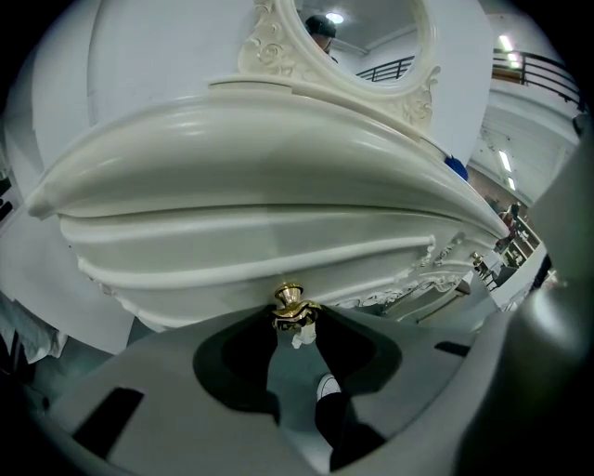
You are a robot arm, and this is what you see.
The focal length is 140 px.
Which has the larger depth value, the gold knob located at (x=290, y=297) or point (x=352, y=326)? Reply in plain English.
Comparing the gold knob located at (x=290, y=297) with point (x=352, y=326), the object at greater depth is the gold knob located at (x=290, y=297).
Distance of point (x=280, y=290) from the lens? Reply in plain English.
The estimated depth of point (x=280, y=290) from the camera is 9.4 cm.
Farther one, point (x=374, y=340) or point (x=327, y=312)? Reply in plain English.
Between point (x=374, y=340) and point (x=327, y=312), the one lying at greater depth is point (x=327, y=312).
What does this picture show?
A wrist or gripper camera looks closely at a glossy cream dresser with curved drawers, carved trim, gold knobs and a mirror on top, in a bright indoor space.
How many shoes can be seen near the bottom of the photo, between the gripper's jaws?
There is one shoe.
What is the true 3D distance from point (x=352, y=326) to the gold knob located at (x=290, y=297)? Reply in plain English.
Measured in 3D, the distance from point (x=352, y=326) to the gold knob located at (x=290, y=297) is 4.6 cm.
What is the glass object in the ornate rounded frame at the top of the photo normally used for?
Looking at your reflection
